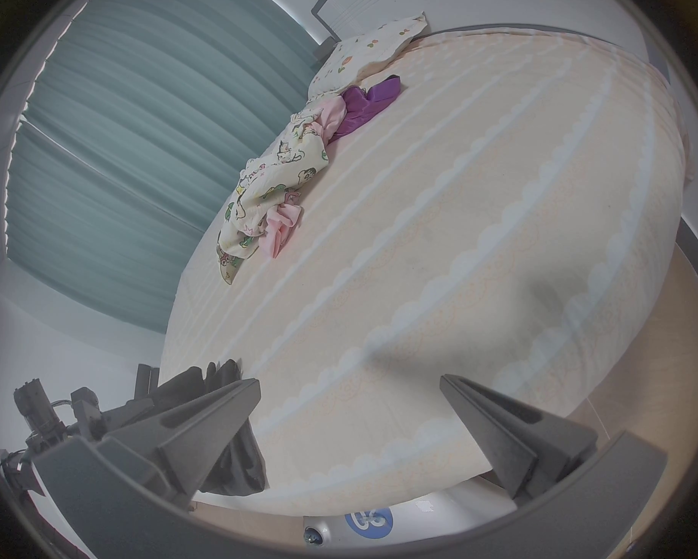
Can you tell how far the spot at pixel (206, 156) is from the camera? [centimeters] 110.0 cm
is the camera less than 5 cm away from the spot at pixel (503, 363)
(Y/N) N
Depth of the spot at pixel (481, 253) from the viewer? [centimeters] 12.5 cm
